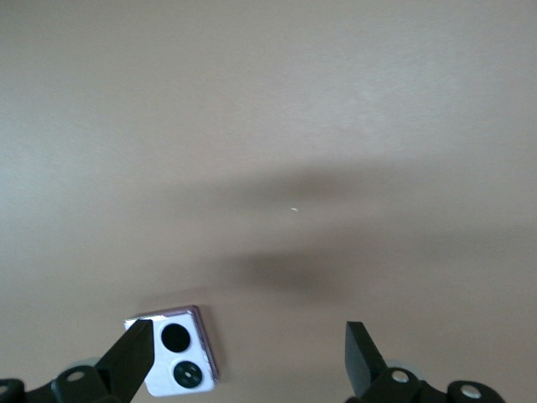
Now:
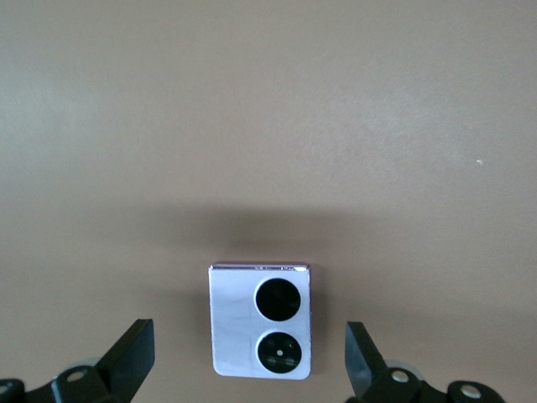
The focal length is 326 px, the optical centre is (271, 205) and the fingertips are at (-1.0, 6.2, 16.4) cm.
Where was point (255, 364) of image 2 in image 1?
[174, 385]
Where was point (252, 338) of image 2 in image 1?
[167, 367]
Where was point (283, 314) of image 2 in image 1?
[181, 347]
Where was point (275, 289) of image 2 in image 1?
[172, 331]
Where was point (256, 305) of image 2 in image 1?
[163, 344]
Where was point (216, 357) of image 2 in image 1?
[148, 384]
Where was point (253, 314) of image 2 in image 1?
[163, 351]
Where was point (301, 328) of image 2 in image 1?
[197, 355]
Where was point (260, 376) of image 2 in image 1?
[180, 393]
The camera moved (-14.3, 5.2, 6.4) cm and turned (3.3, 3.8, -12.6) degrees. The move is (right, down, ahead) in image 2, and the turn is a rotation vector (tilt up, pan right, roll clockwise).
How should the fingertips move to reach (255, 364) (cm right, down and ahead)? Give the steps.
Match in image 1: (174, 385)
Lens distortion: small
Corrected for the turn = (174, 385) rotated by (-3.3, -3.8, 12.6) degrees = (105, 386)
Disparity in x = 105 − 255 = -150 px
Pixels from centre = 105 − 271 = -166 px
Depth = (focal length × move right − pixels from centre × move ahead) ÷ disparity = (326 × (-14.3) − (-166) × 6.4) ÷ (-150) = (-4661.8 − (-1062.4)) ÷ (-150) = -3599.4 ÷ (-150) = 24.0 cm
Right of the camera = (x − centre x) × depth ÷ focal length = (255 − 271) × 24.0 ÷ 326 = -1.2 cm
Down from the camera = (y − centre y) × depth ÷ focal length = (364 − 205) × 24.0 ÷ 326 = 11.7 cm
From the fingertips = (right, down, depth) − fingertips = (-1.2, 11.7, 24.0) − (-1.0, 6.2, 16.4) = (-0.2, 5.5, 7.6) cm
Would the fingertips close on that exact spot? no
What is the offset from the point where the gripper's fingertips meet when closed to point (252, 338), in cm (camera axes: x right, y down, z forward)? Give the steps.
Match in image 1: (167, 367)
Lens distortion: small
Corrected for the turn = (167, 367) rotated by (-3.3, -3.8, 12.6) degrees = (102, 365)
Disparity in x = 102 − 252 = -150 px
Pixels from centre = 102 − 271 = -169 px
Depth = (focal length × move right − pixels from centre × move ahead) ÷ disparity = (326 × (-14.3) − (-169) × 6.4) ÷ (-150) = (-4661.8 − (-1081.6)) ÷ (-150) = -3580.2 ÷ (-150) = 23.9 cm
Right of the camera = (x − centre x) × depth ÷ focal length = (252 − 271) × 23.9 ÷ 326 = -1.4 cm
Down from the camera = (y − centre y) × depth ÷ focal length = (338 − 205) × 23.9 ÷ 326 = 9.8 cm
From the fingertips = (right, down, depth) − fingertips = (-1.4, 9.8, 23.9) − (-1.0, 6.2, 16.4) = (-0.4, 3.6, 7.5) cm
Would the fingertips close on that exact spot? no
